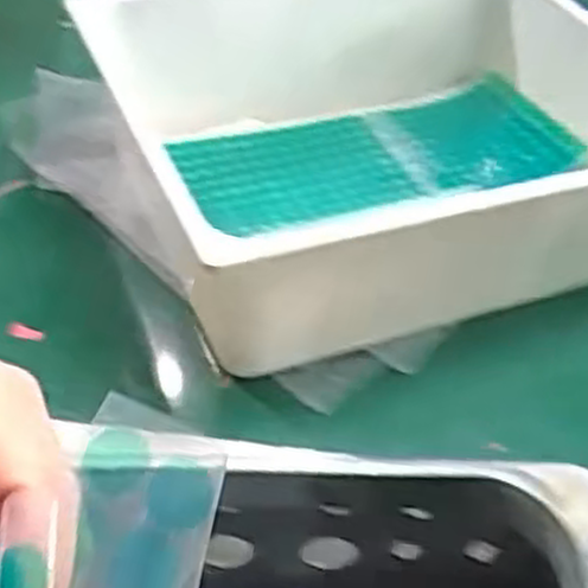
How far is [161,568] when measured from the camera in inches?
7.58

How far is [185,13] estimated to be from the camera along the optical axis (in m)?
0.67

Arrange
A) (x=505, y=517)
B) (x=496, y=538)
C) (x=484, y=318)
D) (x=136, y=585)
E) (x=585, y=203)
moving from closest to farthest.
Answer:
(x=136, y=585) → (x=505, y=517) → (x=496, y=538) → (x=585, y=203) → (x=484, y=318)

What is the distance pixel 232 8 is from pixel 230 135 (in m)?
0.09

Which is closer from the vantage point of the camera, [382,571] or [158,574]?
[158,574]

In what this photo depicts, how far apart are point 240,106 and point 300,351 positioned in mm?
279

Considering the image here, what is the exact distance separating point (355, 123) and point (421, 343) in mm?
206

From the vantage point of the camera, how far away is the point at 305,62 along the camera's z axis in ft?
2.40

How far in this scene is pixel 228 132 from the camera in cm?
70.8

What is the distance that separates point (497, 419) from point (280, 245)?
0.594 feet

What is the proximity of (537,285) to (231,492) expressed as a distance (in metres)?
0.31

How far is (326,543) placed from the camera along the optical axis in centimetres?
43.3

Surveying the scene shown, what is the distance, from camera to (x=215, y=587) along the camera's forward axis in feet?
1.50

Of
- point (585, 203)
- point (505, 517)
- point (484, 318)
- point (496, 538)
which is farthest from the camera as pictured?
point (484, 318)

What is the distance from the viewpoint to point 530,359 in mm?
572

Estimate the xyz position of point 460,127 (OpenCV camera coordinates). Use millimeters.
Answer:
(128, -129, 717)

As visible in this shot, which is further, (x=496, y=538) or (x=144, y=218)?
(x=144, y=218)

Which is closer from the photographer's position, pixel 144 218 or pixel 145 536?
pixel 145 536

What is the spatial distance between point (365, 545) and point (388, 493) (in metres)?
0.08

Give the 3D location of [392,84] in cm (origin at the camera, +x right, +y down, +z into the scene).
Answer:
(8.0, -17.0, 75.4)

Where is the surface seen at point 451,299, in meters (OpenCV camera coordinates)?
(0.095, 0.003, 0.568)

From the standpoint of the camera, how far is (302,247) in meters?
0.46

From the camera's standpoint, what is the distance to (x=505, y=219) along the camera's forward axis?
509 millimetres
